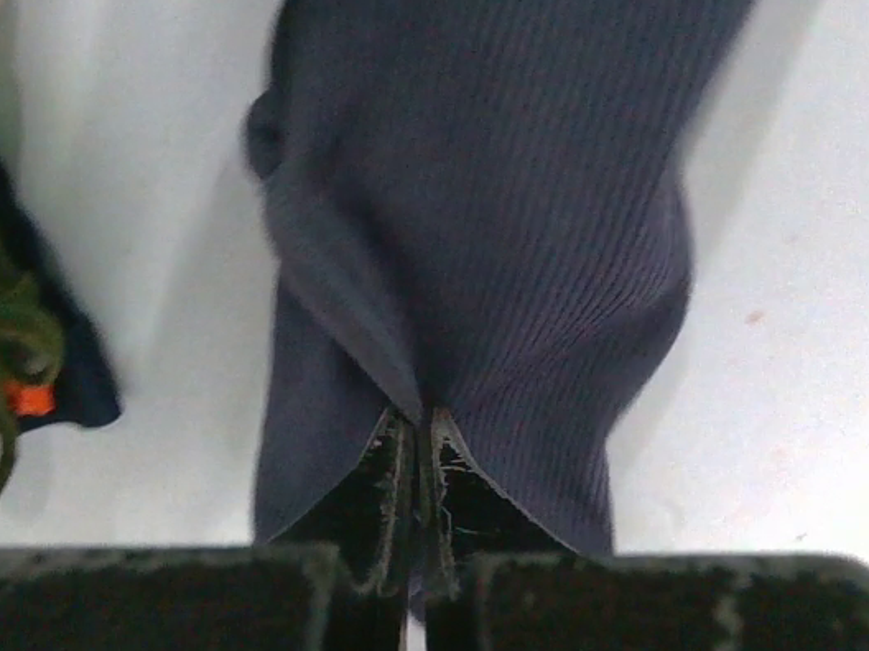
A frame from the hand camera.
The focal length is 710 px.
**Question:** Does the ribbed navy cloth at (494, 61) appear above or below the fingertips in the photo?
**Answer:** The ribbed navy cloth at (494, 61) appears above the fingertips in the photo.

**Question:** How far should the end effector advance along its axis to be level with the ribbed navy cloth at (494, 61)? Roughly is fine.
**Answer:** The ribbed navy cloth at (494, 61): 4 centimeters.

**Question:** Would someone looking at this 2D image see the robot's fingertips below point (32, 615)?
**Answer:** No.

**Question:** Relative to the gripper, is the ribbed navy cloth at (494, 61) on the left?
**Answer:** No

